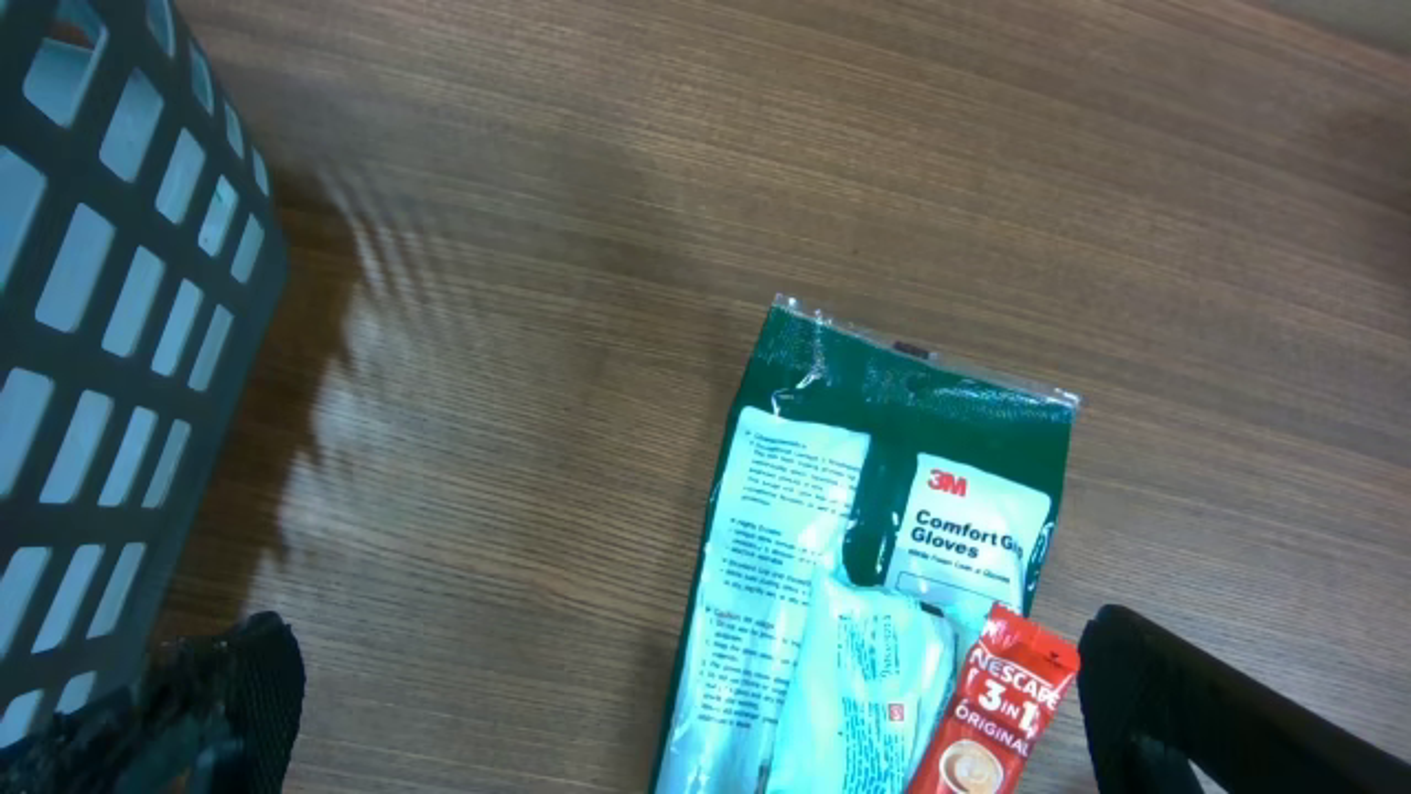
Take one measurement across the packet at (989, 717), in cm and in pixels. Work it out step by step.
Real size ≈ 2.8 cm
Edges: (952, 698), (1034, 741)
Size in pixels = √((1034 - 952)² + (741 - 698)²) = 93 px
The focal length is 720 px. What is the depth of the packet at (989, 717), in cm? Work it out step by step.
Depth = focal length × real size / size in pixels = 720 × 2.8 / 93 = 21.7 cm
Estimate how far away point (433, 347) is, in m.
0.28
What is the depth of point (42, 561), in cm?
16.5
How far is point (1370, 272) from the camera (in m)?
0.35
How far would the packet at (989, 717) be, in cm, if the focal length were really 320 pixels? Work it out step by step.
Depth = focal length × real size / size in pixels = 320 × 2.8 / 93 = 9.6 cm
